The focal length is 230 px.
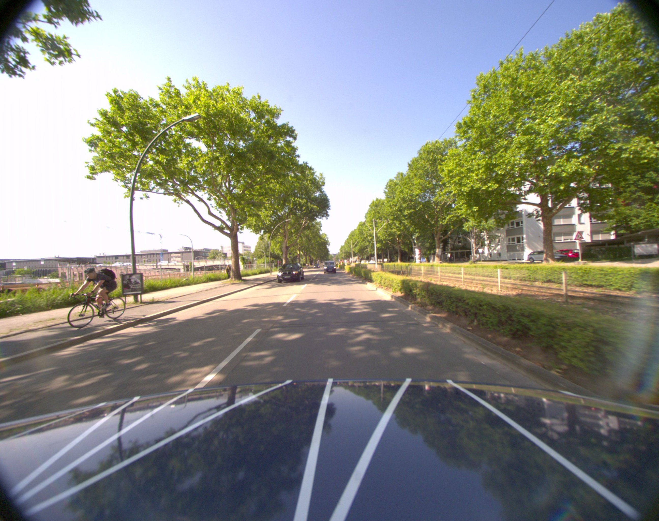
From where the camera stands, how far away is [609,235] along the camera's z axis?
36.0 m

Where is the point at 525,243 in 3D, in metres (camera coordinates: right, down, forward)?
(32.69, -3.22, 38.78)

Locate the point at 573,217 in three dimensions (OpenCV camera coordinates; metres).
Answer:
(40.60, -7.52, 38.63)

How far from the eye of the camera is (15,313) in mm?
8597

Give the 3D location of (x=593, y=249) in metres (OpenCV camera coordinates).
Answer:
(26.59, -1.32, 23.43)

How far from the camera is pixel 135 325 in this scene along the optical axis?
7.20m

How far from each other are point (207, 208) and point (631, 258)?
37067 millimetres

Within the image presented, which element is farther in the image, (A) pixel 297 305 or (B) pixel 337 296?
(B) pixel 337 296

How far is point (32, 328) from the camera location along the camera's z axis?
22.5 ft

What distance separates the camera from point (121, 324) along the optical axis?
23.9ft

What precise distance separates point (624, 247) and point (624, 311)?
79.7 ft

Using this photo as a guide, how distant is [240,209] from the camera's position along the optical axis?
24422 mm

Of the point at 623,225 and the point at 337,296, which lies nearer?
the point at 337,296

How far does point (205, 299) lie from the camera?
12033 mm

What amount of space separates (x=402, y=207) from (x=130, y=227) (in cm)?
3848

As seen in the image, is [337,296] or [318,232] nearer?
[337,296]

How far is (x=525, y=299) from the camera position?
8.17 m

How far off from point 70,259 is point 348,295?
9480 cm

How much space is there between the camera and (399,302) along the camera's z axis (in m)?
8.55

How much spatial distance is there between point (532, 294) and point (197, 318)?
1244 centimetres

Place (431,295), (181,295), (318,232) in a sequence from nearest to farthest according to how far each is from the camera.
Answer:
(431,295) < (181,295) < (318,232)

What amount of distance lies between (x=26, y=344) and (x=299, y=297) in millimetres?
8194

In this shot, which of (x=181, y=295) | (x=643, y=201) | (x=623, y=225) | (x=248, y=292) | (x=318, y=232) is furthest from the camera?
(x=318, y=232)
